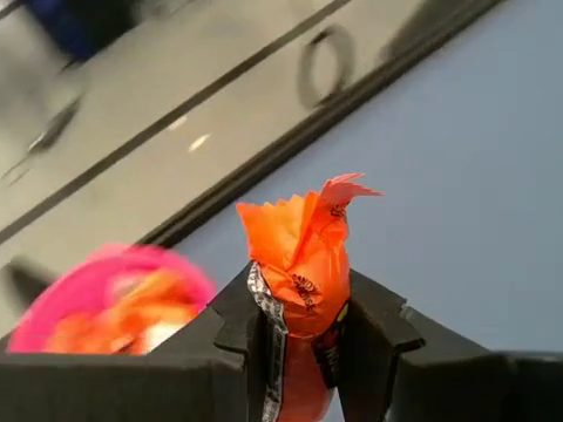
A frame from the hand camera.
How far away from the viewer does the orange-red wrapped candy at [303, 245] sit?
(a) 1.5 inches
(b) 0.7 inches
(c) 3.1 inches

c

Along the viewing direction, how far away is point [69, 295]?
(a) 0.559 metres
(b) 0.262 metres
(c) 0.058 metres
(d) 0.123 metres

b

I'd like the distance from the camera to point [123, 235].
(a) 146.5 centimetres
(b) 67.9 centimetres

a

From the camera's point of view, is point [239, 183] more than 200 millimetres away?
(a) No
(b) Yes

b

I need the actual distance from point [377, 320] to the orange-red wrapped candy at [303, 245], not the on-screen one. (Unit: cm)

2.0 centimetres

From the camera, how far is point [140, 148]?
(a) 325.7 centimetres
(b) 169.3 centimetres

b

